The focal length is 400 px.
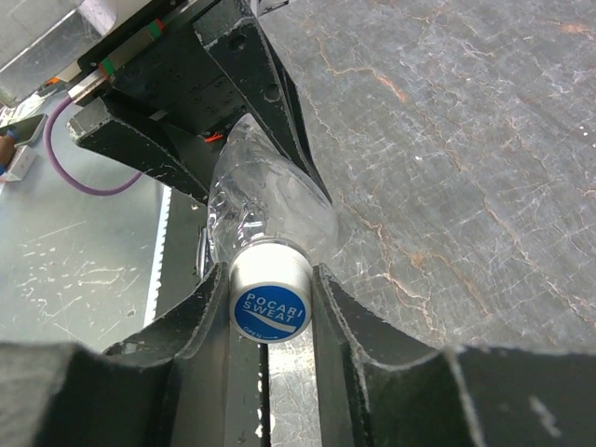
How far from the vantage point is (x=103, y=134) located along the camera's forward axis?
157 mm

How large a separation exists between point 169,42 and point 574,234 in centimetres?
30.4

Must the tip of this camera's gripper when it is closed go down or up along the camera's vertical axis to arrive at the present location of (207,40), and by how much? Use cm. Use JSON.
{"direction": "up", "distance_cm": 8.4}

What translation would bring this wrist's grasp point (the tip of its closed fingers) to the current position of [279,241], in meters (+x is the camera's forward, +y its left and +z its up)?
(0.003, -0.002, 0.010)

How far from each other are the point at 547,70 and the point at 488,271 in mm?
215

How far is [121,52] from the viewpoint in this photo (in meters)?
0.150

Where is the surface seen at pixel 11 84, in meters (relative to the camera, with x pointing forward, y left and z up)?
(0.105, 0.078, 0.038)

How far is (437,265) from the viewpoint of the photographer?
327 mm

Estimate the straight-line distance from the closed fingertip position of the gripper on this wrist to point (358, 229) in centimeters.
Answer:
22.9

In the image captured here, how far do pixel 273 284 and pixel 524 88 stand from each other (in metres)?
0.366

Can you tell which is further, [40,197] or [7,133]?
[7,133]

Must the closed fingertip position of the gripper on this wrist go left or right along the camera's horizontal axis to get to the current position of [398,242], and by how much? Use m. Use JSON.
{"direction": "right", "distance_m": 0.094}

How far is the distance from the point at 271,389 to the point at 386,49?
397 mm

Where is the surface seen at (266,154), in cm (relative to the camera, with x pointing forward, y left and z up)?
(18.9, 1.5, 3.3)

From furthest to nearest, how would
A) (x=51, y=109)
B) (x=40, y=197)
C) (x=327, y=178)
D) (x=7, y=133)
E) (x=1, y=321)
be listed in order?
(x=51, y=109), (x=7, y=133), (x=40, y=197), (x=1, y=321), (x=327, y=178)

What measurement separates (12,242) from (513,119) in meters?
0.638

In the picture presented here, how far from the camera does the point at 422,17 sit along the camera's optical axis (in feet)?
1.608

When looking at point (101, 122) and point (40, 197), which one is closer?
point (101, 122)

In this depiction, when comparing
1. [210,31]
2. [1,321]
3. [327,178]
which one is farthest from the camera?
[1,321]

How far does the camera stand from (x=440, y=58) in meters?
0.445

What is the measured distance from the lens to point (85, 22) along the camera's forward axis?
0.102 meters

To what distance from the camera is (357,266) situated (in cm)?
35.0

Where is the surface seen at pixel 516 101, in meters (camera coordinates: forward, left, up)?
(0.381, -0.202, 0.113)

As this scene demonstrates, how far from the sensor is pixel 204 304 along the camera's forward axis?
99 millimetres

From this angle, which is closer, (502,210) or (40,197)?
(502,210)

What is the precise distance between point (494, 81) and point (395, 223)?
0.180 m

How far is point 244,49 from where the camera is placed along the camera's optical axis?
0.154m
